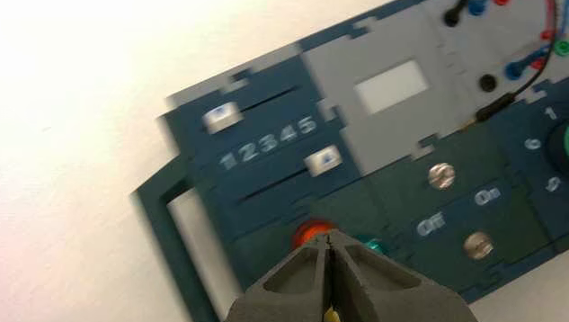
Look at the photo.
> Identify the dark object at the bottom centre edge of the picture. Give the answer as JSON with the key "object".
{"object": "robot gripper"}
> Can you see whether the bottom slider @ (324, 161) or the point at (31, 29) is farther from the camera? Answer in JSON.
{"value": "point at (31, 29)"}
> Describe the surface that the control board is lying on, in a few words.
A plain, pale surface
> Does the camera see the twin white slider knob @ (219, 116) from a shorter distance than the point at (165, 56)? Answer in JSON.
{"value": true}
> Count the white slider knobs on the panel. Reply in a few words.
Two slider knobs
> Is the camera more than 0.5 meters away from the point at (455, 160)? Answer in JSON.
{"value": false}
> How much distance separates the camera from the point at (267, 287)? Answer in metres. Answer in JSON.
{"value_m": 0.090}
